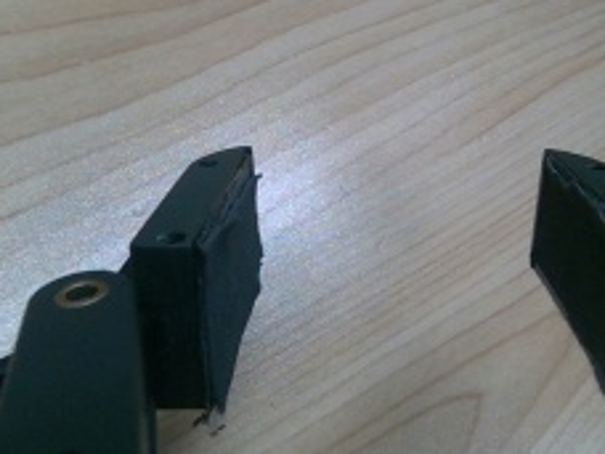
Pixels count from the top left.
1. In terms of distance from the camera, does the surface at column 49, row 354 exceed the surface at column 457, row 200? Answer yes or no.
No
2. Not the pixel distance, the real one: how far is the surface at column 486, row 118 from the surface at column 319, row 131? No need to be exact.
It comes to 55 millimetres.
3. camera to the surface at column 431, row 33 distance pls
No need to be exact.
About 175 millimetres.
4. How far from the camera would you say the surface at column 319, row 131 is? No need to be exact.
148 millimetres from the camera.
